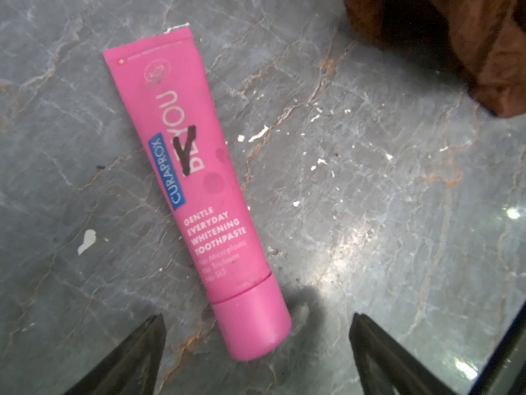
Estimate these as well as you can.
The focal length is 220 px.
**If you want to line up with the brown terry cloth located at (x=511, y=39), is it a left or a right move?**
right

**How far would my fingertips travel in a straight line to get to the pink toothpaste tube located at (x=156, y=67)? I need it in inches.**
4.6 inches

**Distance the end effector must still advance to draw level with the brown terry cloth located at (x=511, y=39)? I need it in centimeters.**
6.4 centimeters

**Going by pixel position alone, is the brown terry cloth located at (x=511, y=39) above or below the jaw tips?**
above

